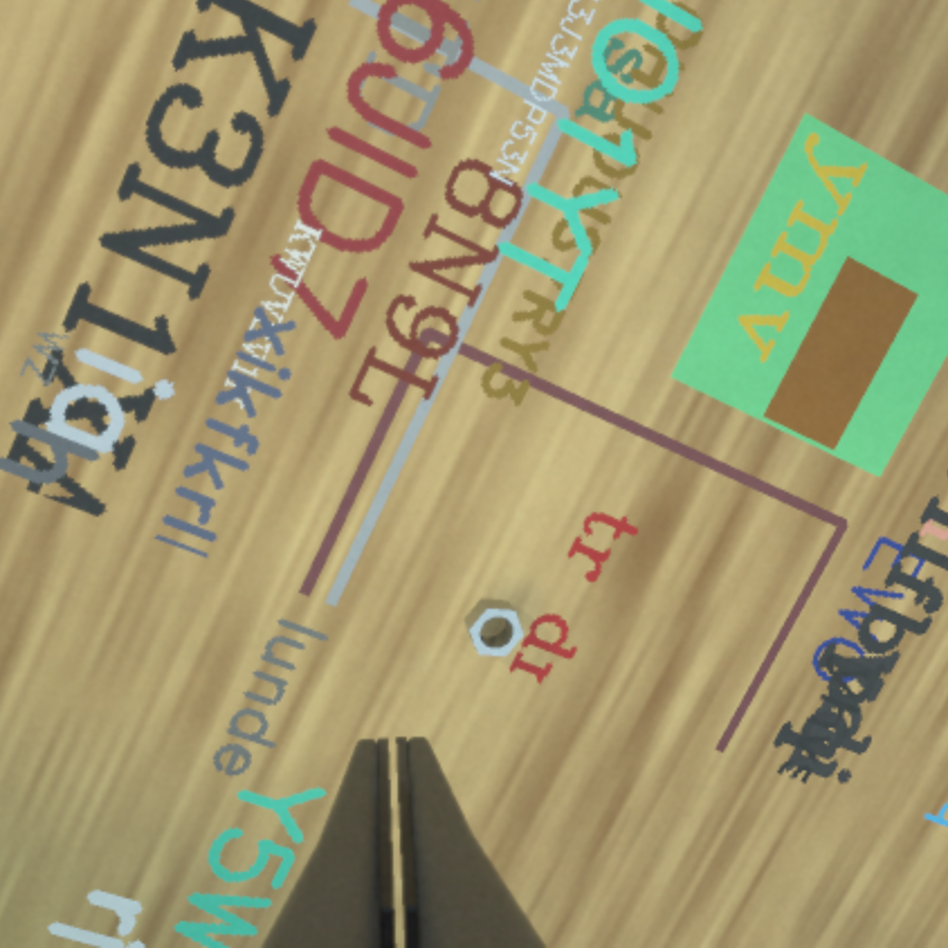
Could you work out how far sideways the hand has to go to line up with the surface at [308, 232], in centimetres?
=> 1.4 centimetres to the left.
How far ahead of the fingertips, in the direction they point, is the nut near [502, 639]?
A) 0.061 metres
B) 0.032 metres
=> A
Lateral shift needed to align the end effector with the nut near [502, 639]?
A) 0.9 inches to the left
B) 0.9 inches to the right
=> B
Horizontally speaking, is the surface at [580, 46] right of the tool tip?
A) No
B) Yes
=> B
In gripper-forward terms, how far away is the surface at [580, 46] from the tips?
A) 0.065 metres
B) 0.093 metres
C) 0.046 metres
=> A
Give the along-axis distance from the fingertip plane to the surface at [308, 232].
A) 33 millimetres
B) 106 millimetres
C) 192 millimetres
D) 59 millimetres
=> D
